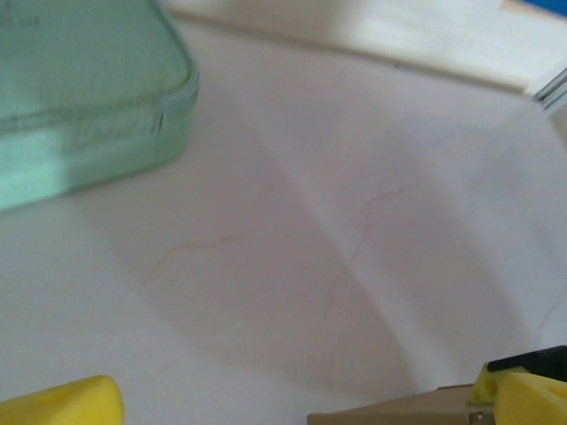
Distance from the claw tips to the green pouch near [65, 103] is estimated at 28.8 centimeters.
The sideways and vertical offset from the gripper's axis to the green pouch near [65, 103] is 17.0 centimeters left and 4.0 centimeters up.
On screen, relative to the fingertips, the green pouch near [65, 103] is higher.
